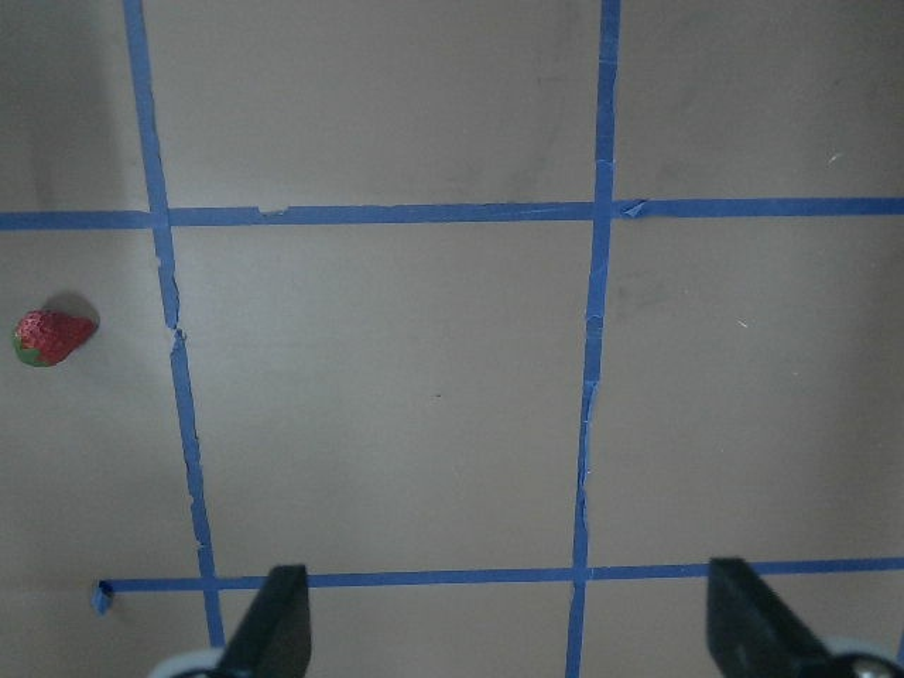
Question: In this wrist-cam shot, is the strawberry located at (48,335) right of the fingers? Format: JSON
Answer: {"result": false}

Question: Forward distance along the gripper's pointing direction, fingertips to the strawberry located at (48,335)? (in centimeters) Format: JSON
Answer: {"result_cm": 19.2}

